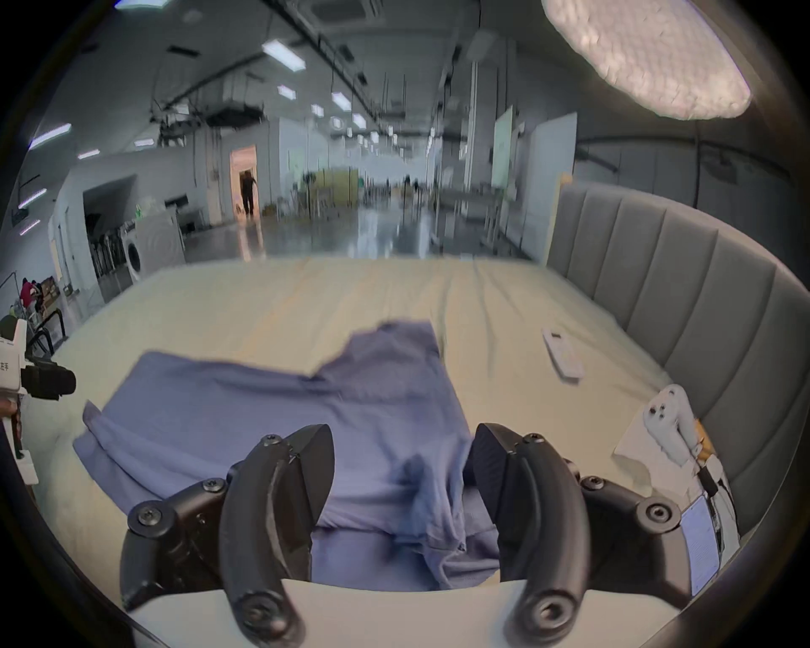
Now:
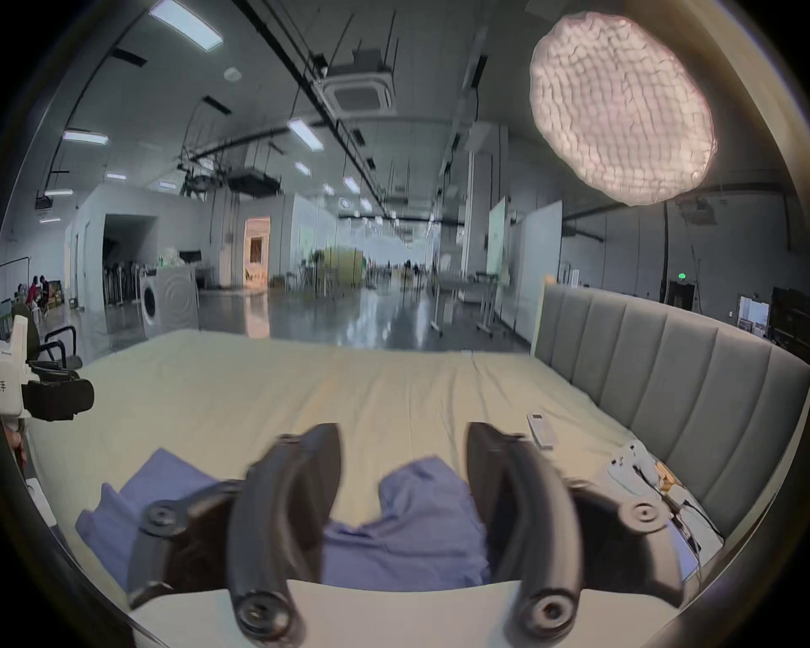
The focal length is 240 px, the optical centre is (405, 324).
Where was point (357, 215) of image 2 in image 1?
[351, 134]
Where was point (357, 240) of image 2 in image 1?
[352, 159]
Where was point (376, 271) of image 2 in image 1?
[374, 190]
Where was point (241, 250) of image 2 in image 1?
[228, 185]
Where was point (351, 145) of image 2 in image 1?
[338, 61]
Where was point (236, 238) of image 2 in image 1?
[222, 174]
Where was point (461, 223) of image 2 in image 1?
[464, 137]
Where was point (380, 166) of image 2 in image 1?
[372, 80]
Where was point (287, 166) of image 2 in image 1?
[269, 92]
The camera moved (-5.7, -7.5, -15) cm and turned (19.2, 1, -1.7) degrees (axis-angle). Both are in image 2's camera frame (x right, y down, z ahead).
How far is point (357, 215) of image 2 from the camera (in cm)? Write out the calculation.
In image 1: (351, 134)
Lens distortion: too large to triangulate
Depth ≈ 709.1 cm
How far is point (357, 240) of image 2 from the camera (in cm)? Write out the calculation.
In image 1: (352, 159)
Lens distortion: too large to triangulate
Depth ≈ 711.1 cm
